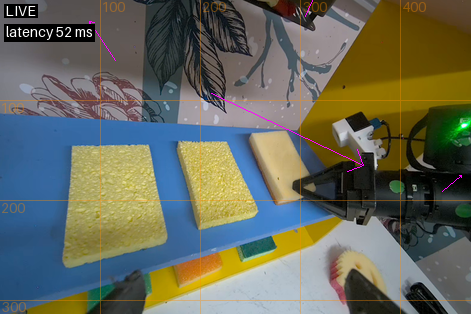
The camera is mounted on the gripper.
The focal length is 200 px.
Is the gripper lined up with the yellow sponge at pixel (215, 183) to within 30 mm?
No.
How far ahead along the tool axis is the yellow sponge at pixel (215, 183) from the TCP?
159 mm.
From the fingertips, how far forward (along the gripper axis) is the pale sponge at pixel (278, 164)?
221 mm.
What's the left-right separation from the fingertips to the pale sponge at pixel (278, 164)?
58 mm to the right.
